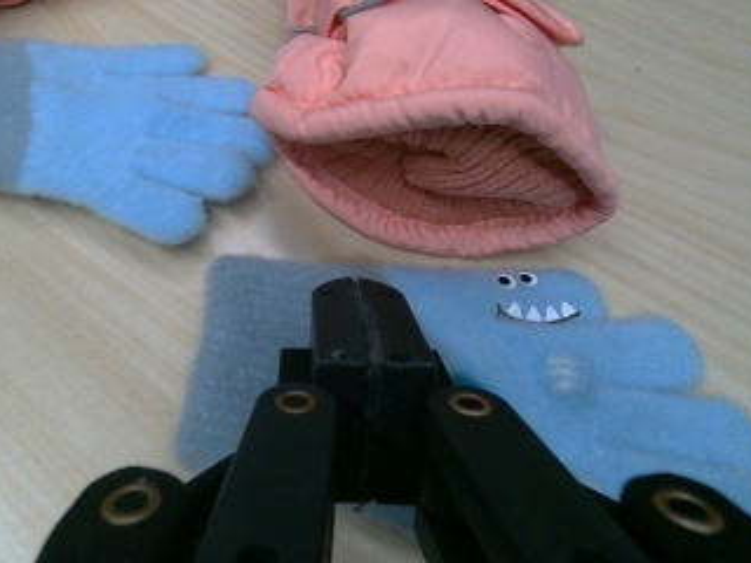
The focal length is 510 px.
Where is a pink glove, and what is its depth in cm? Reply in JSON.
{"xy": [421, 104], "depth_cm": 11.2}
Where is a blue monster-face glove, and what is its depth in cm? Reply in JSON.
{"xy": [97, 127], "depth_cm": 15.7}
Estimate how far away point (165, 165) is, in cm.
15.1
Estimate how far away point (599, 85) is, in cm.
19.0
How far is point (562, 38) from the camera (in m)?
0.138
